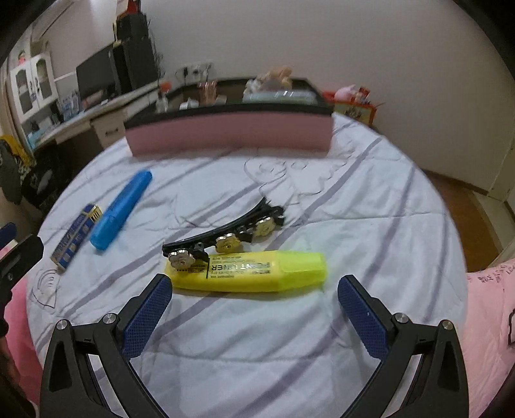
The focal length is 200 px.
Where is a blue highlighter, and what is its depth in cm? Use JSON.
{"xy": [108, 227], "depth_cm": 13.9}
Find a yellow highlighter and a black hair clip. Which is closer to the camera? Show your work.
Yellow highlighter: at (265, 270), depth ≈ 10.9 cm
Black hair clip: at (260, 221), depth ≈ 13.5 cm
Depths: 10.9 < 13.5
Answer: yellow highlighter
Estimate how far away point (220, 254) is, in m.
0.121
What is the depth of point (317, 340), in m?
0.089
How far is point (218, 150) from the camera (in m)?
0.227
